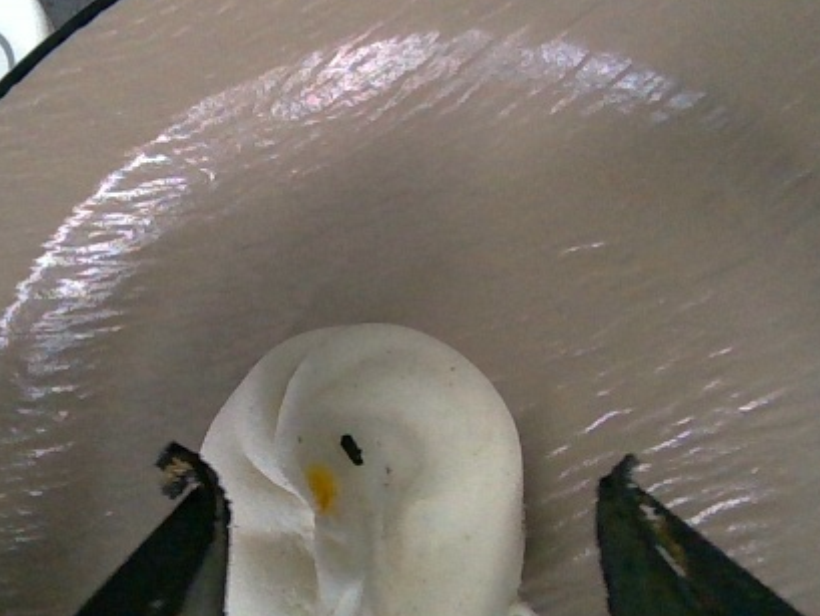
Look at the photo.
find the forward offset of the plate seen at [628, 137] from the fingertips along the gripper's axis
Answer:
approximately 6.0 cm
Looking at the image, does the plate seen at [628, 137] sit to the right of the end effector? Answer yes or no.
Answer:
yes
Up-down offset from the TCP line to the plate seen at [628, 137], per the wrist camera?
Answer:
3.0 cm up
